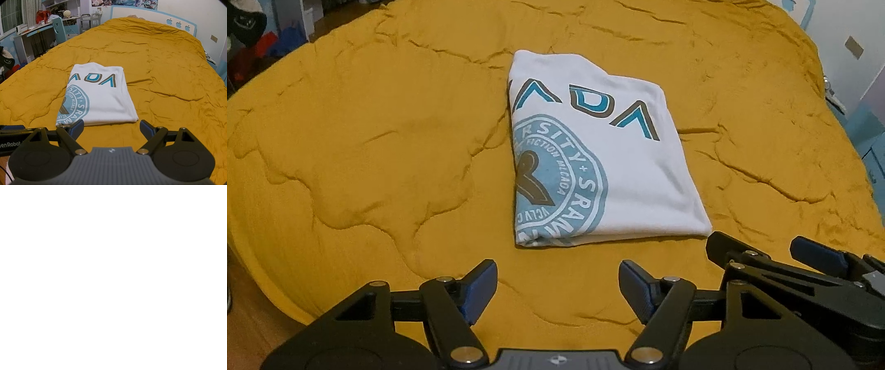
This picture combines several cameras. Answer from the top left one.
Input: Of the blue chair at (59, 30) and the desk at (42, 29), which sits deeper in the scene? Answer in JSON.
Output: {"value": "desk"}
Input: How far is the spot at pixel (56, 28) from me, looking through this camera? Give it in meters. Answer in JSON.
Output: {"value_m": 1.153}
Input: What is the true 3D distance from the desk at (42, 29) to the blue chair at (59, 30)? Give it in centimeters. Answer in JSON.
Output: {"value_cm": 92.8}
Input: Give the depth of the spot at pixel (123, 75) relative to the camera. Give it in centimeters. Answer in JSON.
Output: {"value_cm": 48.8}
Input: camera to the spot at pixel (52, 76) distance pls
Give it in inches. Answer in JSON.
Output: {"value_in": 18.6}
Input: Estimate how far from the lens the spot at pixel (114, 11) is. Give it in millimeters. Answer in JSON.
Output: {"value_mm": 1585}
